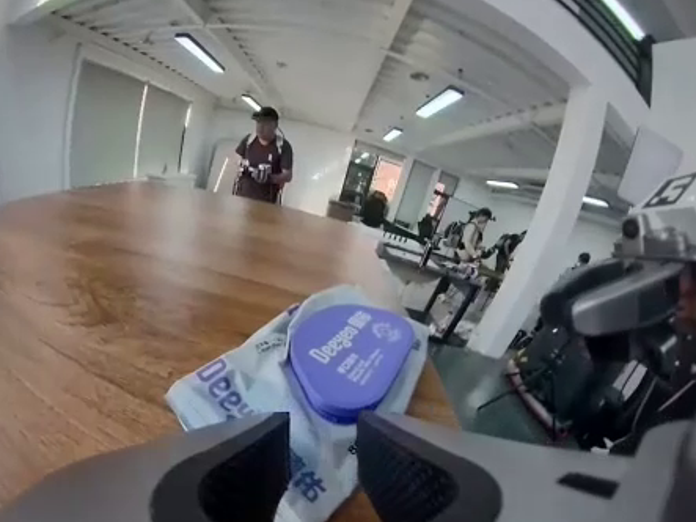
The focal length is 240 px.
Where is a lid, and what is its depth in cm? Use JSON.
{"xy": [352, 354], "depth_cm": 15.7}
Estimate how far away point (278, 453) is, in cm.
9.2
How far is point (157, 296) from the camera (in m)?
0.20
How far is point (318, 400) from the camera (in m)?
0.13
